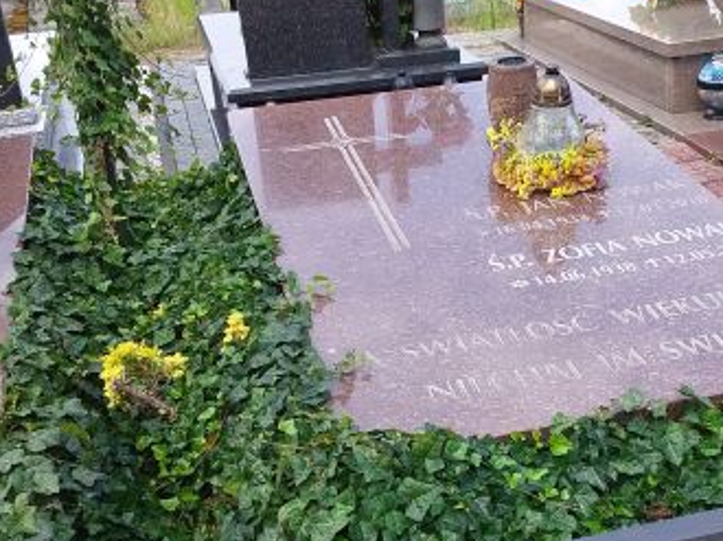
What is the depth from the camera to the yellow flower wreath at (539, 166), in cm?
323.7
